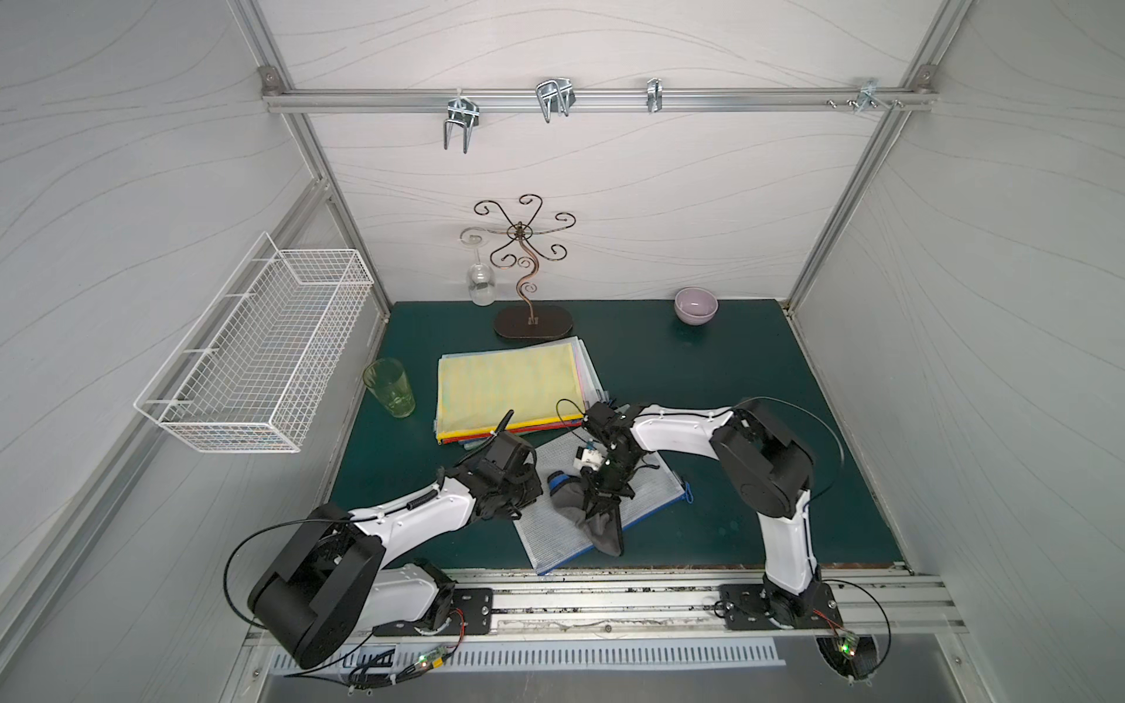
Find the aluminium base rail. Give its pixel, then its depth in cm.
(874, 606), 68.9 cm
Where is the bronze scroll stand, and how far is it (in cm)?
(515, 324), 118.0 cm
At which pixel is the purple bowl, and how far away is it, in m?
(694, 306), 1.202 m
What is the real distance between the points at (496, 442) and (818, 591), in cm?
63.7
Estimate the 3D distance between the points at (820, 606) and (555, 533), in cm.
48.7
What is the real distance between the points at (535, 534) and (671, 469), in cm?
31.6
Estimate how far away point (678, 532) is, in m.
0.843
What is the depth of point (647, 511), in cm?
85.7
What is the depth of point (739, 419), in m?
0.575
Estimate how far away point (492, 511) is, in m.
0.671
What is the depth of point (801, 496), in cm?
55.8
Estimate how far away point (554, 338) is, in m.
1.145
